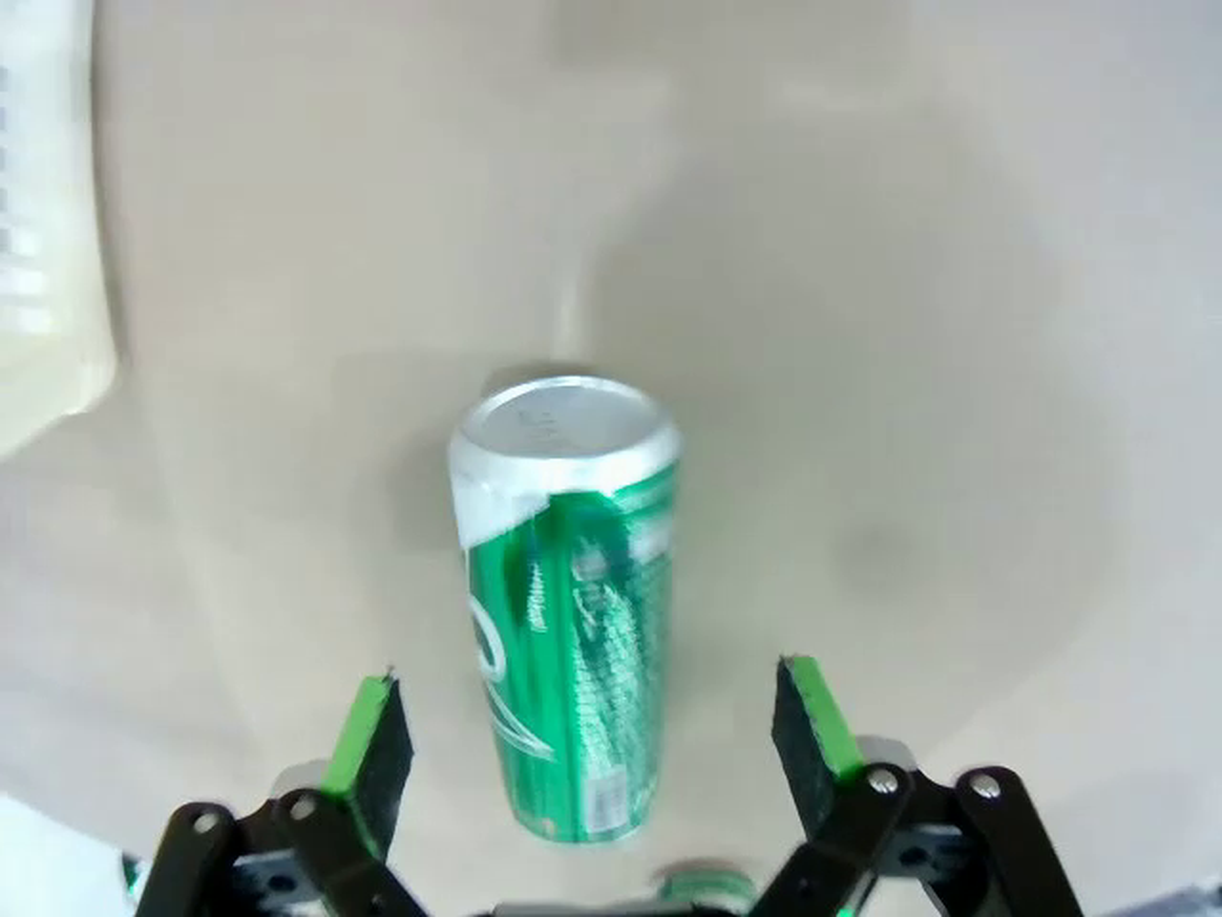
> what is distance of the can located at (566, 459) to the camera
13.8 centimeters.
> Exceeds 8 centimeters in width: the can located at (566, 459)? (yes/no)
No.
